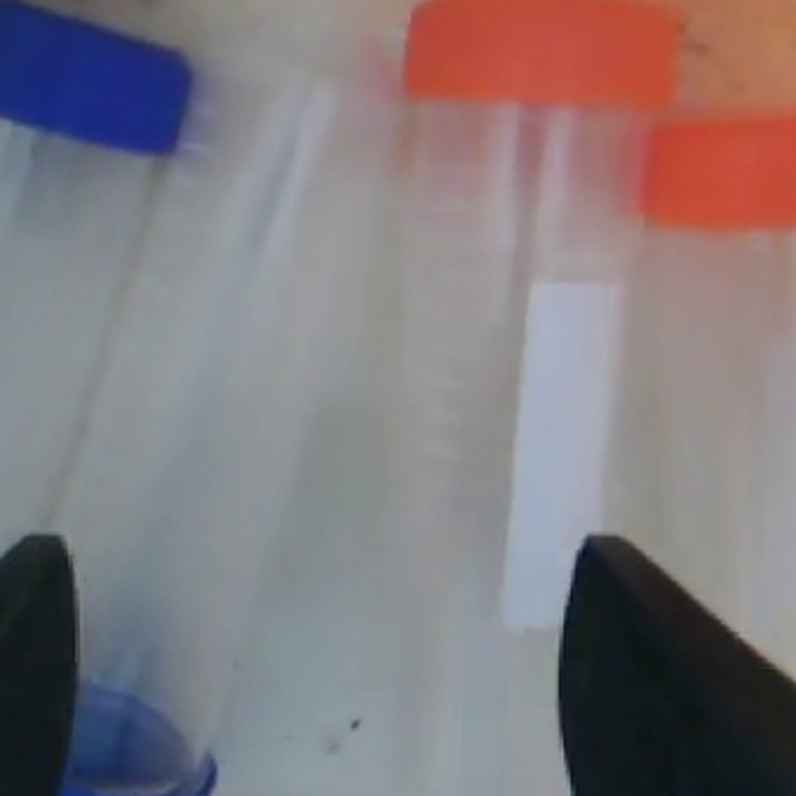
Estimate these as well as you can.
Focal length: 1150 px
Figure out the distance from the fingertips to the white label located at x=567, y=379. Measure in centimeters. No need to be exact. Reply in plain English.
The separation between the fingertips and the white label located at x=567, y=379 measures 6 cm.
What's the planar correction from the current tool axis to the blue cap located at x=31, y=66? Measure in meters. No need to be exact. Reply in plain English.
To line the gripper up with the blue cap located at x=31, y=66 in its own frame, it should move 0.04 m left and 0.05 m up.
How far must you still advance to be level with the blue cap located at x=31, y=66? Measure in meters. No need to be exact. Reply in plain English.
To be level with the blue cap located at x=31, y=66, the gripper must still advance 0.04 m.
